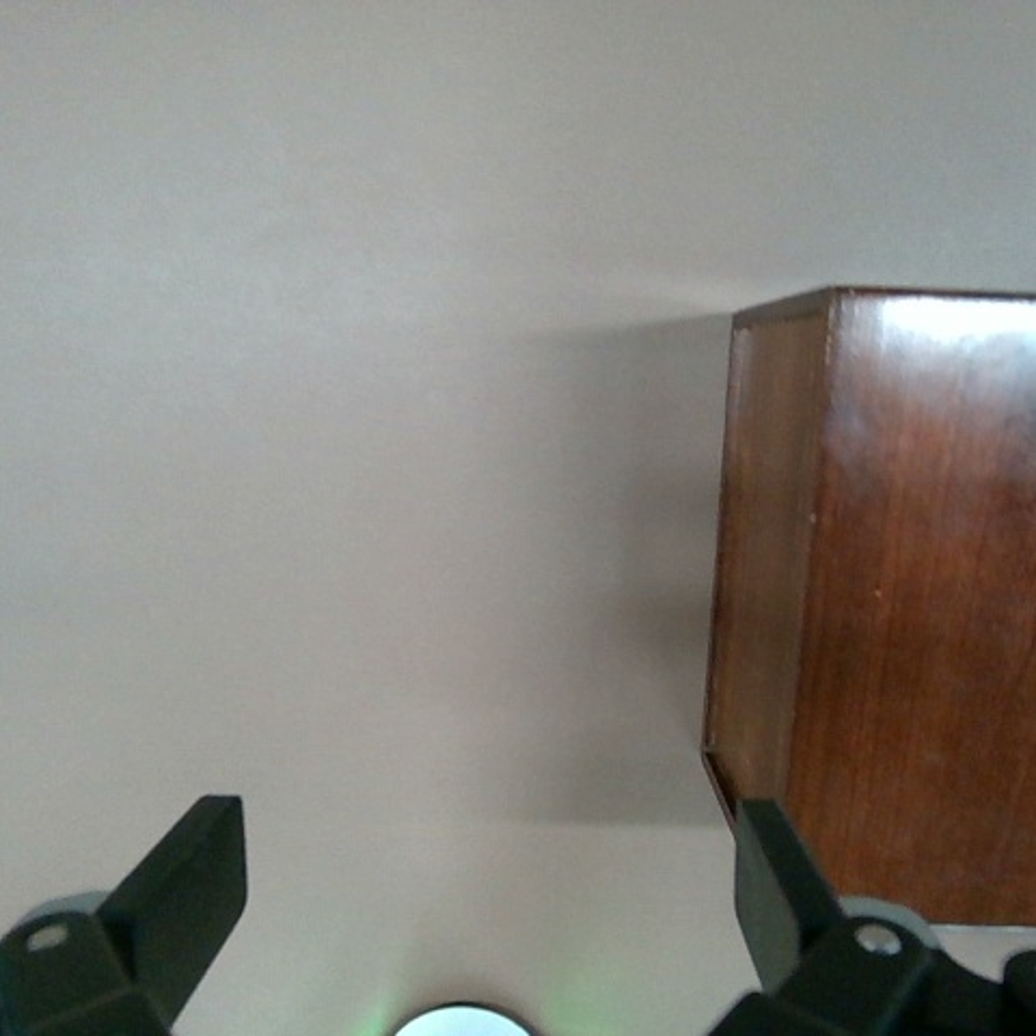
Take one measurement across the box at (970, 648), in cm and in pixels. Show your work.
True size ≈ 33.6 cm
Edges: (959, 921), (986, 296)
Size in pixels = √((986 − 959)² + (921 − 296)²) = 626 px
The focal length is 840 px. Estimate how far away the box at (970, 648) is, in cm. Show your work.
Depth = focal length × true size / size in pixels = 840 × 33.6 / 626 = 45.1 cm
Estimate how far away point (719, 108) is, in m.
0.582
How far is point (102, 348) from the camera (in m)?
0.611
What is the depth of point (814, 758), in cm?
44.4
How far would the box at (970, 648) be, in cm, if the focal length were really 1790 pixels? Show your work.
Depth = focal length × true size / size in pixels = 1790 × 33.6 / 626 = 96.1 cm
